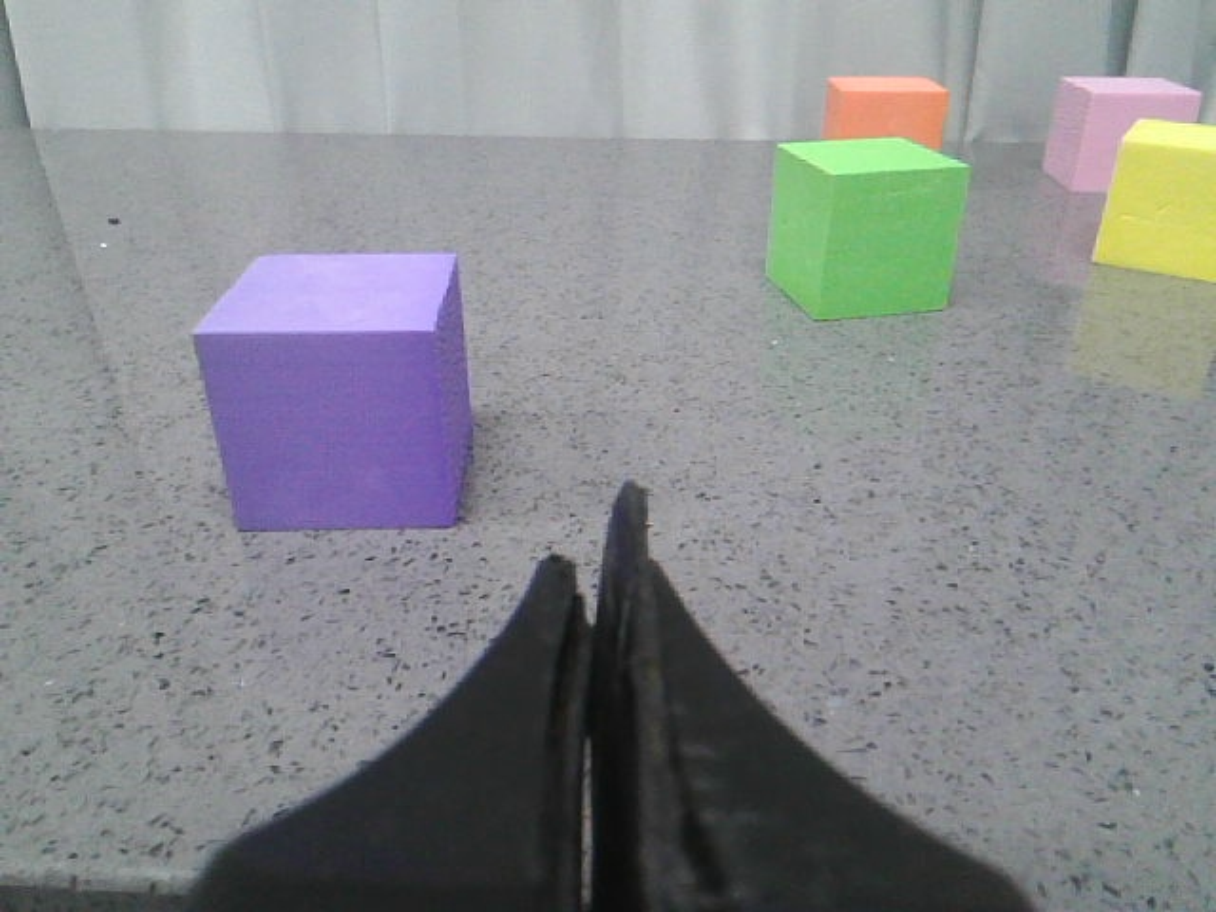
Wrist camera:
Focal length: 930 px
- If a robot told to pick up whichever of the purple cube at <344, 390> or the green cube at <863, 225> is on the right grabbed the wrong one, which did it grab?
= the purple cube
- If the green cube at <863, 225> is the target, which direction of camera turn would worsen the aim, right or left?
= left
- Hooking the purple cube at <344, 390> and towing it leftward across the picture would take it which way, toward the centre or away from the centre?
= away from the centre
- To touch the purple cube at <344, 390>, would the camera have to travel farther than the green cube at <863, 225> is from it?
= no
